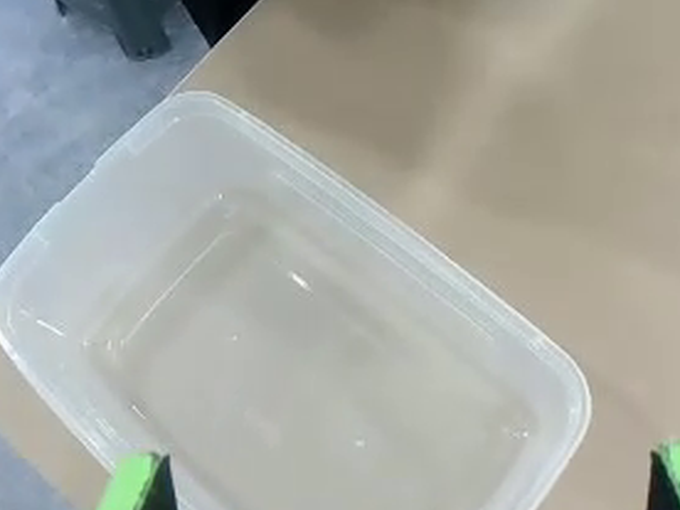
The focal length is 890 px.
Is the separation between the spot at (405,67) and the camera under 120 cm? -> yes
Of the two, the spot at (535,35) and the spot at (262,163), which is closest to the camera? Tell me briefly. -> It's the spot at (262,163).
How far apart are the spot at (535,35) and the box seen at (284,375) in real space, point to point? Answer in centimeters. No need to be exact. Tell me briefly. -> It's about 31 cm.
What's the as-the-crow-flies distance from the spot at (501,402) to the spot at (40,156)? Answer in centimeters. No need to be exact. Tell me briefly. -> Best guess: 138 cm.
